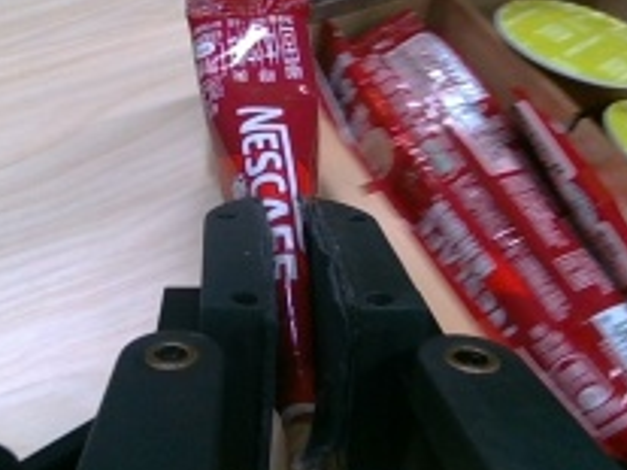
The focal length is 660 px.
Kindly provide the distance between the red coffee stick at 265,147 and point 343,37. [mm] 127 millimetres.
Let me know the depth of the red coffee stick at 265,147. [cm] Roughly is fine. 10 centimetres.
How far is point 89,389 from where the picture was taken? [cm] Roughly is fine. 21 centimetres.
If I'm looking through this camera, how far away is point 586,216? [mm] 177 millimetres.
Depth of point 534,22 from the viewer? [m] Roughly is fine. 0.22 metres.
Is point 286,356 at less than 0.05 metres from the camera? No.
